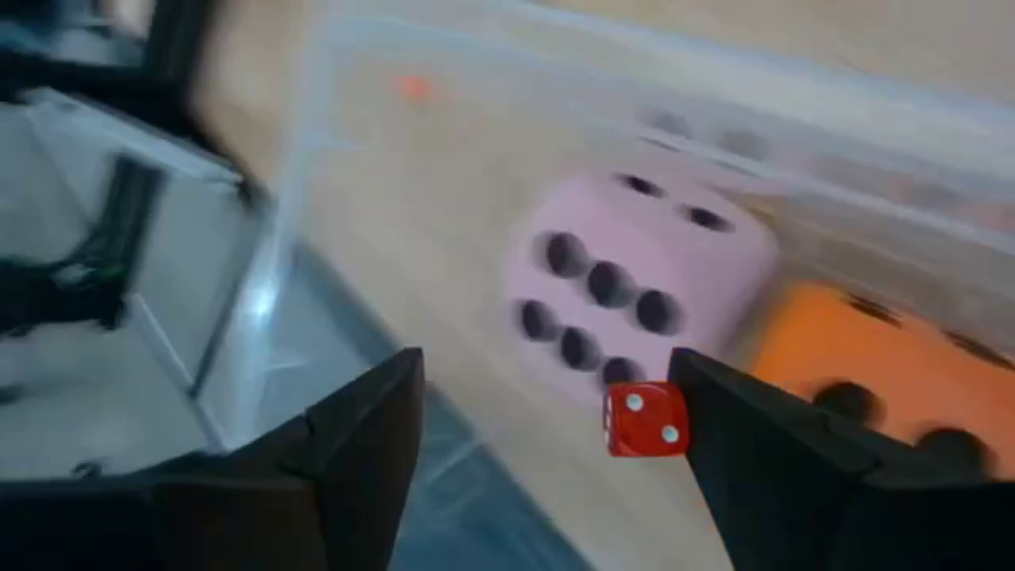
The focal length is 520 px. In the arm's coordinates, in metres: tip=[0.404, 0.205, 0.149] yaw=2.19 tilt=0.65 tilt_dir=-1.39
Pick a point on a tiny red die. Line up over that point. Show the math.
Tiny red die: pixel (644, 421)
Going straight down, the gripper lands at: (654, 325)
Gap right in the picture ≈ 0.021 m
Gap up in the picture ≈ -0.006 m
Picture right, in the arm's axes = (cos(yaw), sin(yaw)) = (cos(2.19), sin(2.19)) = (-0.580, 0.814)
Picture up, in the arm's axes = (-sin(yaw), cos(yaw)) = (-0.814, -0.580)
Move = gap right · picture right + gap up · picture up = 0.021 · (-0.580, 0.814) + (-0.006) · (-0.814, -0.580) = (-0.007, 0.021) m
New position = tip + move = (0.404, 0.205) + (-0.007, 0.021) = (0.397, 0.226) m
Length of the move = √((-0.007)² + 0.021²) = 0.022 m
Lined up already (within 0.02 m)? 0.022 ≥ 0.02, so no
